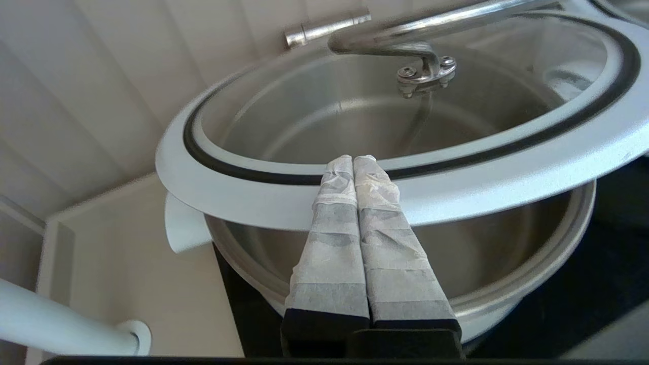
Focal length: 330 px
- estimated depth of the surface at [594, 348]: 10.5 in.
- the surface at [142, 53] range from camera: 13.9 in.
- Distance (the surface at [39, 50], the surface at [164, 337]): 12.0 in.
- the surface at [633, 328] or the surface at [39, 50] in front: The surface at [633, 328].
